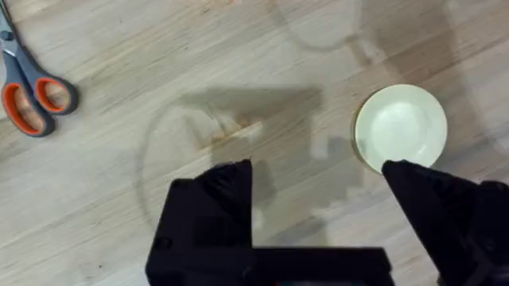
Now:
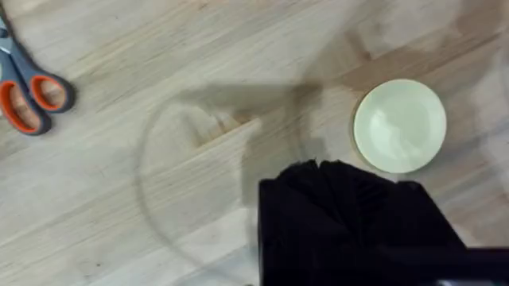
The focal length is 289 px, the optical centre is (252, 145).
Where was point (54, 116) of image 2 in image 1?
[58, 118]
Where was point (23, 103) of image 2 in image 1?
[27, 105]
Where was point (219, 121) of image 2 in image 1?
[221, 125]
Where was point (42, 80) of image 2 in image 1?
[47, 82]
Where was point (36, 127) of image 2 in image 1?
[39, 129]
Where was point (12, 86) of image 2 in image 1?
[17, 88]
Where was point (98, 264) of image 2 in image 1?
[99, 266]
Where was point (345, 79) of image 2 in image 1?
[346, 84]
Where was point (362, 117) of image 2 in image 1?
[363, 122]
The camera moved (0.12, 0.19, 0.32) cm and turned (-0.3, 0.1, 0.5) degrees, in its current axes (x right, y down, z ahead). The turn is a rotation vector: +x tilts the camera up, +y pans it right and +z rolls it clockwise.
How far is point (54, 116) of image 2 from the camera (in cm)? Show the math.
In image 1: (58, 118)
Lens distortion: small
Without the rotation = (58, 118) rotated by (0.3, -0.1, -0.5) degrees = (57, 118)
Disparity in x = 57 - 54 = 3 px, too small to triangulate
Depth ~ 34.7 cm
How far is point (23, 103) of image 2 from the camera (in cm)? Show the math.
In image 1: (27, 105)
Lens distortion: small
Without the rotation = (27, 105) rotated by (0.3, -0.1, -0.5) degrees = (26, 105)
Disparity in x = 26 - 23 = 3 px, too small to triangulate
Depth ~ 34.2 cm
